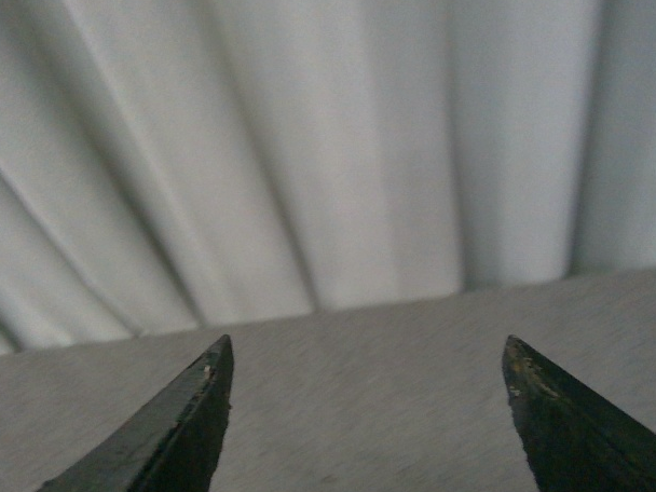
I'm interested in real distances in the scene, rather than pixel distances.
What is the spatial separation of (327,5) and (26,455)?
51.1cm

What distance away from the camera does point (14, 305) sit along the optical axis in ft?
1.56

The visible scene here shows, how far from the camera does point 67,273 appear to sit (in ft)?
1.41

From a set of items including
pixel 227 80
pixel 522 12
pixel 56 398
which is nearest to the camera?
pixel 522 12

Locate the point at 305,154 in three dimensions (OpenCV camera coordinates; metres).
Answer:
(-0.019, -0.079, 0.375)

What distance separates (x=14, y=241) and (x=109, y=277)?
9.2 centimetres

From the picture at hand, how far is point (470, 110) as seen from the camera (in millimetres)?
368

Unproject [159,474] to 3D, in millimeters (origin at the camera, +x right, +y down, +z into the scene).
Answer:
(-25, 34, 63)

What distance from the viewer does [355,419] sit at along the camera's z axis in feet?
1.31

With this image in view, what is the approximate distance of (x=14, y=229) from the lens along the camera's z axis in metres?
0.40

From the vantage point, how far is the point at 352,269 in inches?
17.56

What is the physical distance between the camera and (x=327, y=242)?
0.43 meters

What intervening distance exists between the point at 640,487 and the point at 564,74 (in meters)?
0.35

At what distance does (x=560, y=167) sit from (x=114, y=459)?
0.42 m

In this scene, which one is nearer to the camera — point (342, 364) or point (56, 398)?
point (342, 364)

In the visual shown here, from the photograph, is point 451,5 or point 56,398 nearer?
point 451,5

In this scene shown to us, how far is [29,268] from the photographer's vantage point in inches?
17.27

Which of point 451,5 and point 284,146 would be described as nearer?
point 451,5

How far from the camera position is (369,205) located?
1.284ft

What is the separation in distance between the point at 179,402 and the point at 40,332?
53.9 centimetres

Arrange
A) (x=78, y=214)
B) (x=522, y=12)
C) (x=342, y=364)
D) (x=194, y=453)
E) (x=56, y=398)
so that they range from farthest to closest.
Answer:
(x=56, y=398)
(x=342, y=364)
(x=78, y=214)
(x=522, y=12)
(x=194, y=453)

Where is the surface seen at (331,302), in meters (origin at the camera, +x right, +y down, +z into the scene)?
(0.004, 0.064, 0.488)

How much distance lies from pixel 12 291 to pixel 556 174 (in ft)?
1.86
